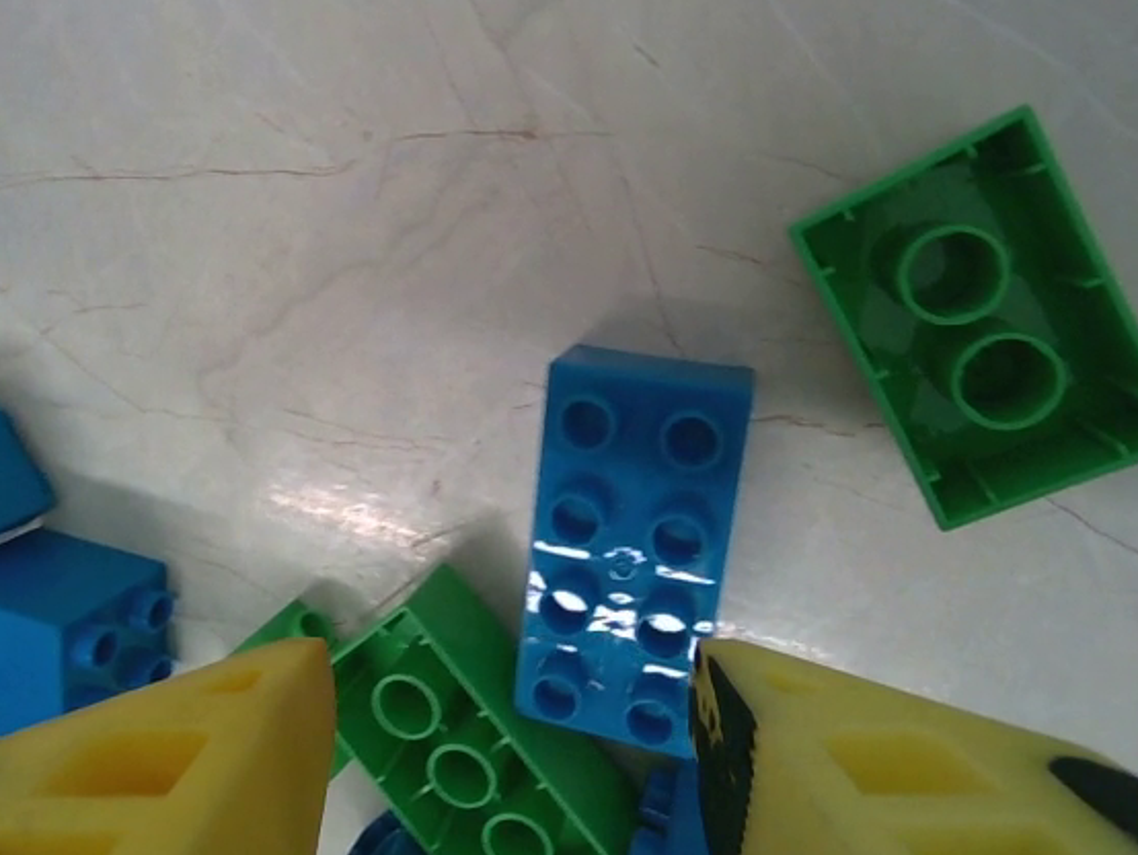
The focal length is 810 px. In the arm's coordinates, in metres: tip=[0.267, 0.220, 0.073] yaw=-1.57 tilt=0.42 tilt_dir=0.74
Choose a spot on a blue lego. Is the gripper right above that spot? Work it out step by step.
Blue lego: pixel (641, 451)
Where the gripper would land: (583, 553)
Gap right in the image ~ 0.009 m
Gap up in the image ~ 0.018 m
Image right, in the arm's axes = (cos(yaw), sin(yaw)) = (cos(-1.57), sin(-1.57)) = (0.001, -1.000)
Image up, in the arm's axes = (-sin(yaw), cos(yaw)) = (1.000, 0.001)
Move = gap right * image right + gap up * image up = 0.009 * (0.001, -1.000) + 0.018 * (1.000, 0.001) = (0.018, -0.009) m
Target = tip + move = (0.267, 0.220) + (0.018, -0.009) = (0.285, 0.211) m
Distance to move = sqrt(0.018**2 + (-0.009)**2) = 0.02012 m
Lined up (within 0.02 m)? 0.02012 >= 0.02, so no
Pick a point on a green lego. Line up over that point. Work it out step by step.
Green lego: pixel (962, 272)
Where the gripper would land: (583, 553)
Gap right in the image ~ 0.053 m
Gap up in the image ~ 0.046 m
Image right, in the arm's axes = (cos(yaw), sin(yaw)) = (cos(-1.57), sin(-1.57)) = (0.001, -1.000)
Image up, in the arm's axes = (-sin(yaw), cos(yaw)) = (1.000, 0.001)
Move = gap right * image right + gap up * image up = 0.053 * (0.001, -1.000) + 0.046 * (1.000, 0.001) = (0.046, -0.053) m
Target = tip + move = (0.267, 0.220) + (0.046, -0.053) = (0.313, 0.167) m
Distance to move = sqrt(0.046**2 + (-0.053)**2) = 0.070 m
Lined up before the move (within 0.02 m)? 0.070 >= 0.02, so no
